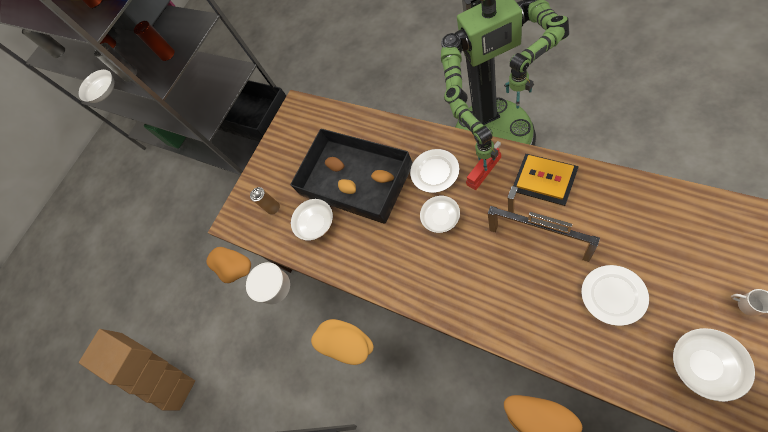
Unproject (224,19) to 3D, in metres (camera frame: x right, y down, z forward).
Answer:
(-1.029, -1.267, 2.851)

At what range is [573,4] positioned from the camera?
11.810 ft

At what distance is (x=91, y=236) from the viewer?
3.963 m

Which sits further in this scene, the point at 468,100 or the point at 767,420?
the point at 468,100

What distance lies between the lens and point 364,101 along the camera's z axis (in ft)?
12.349

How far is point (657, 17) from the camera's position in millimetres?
3352

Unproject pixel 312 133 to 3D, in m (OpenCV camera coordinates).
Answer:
(-0.432, -0.499, 2.673)

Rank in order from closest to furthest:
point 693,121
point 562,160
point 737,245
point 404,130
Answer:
point 737,245 < point 562,160 < point 404,130 < point 693,121

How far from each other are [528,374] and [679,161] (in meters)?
1.705

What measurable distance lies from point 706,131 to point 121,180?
475.6 centimetres

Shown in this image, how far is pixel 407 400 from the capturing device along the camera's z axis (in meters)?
2.748

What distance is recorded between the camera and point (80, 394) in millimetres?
3360

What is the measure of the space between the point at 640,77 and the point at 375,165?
2164 millimetres

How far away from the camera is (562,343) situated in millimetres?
1877

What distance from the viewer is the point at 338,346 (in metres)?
2.030

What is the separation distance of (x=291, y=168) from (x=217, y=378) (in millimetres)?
1646

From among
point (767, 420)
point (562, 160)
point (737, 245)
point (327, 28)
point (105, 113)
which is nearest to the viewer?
point (767, 420)

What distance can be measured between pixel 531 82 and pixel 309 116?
137.4 cm

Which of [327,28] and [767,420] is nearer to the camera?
[767,420]

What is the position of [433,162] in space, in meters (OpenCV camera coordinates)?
(0.266, -0.287, 2.375)

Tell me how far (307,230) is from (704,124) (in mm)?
2696

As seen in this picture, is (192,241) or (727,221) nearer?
(727,221)

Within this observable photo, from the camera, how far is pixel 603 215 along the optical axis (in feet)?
6.697
